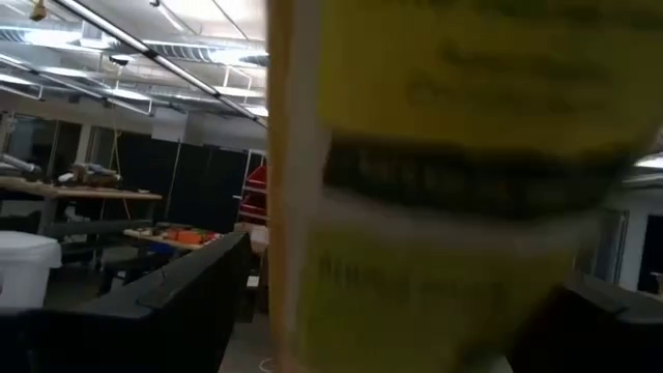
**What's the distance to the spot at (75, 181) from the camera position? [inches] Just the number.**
123.9

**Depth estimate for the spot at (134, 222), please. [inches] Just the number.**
143.4

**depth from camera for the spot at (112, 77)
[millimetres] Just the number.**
4668

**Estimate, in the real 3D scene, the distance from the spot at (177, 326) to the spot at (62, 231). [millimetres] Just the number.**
3668

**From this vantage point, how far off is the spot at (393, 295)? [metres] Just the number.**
0.067

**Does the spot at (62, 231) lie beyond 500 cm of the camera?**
No.

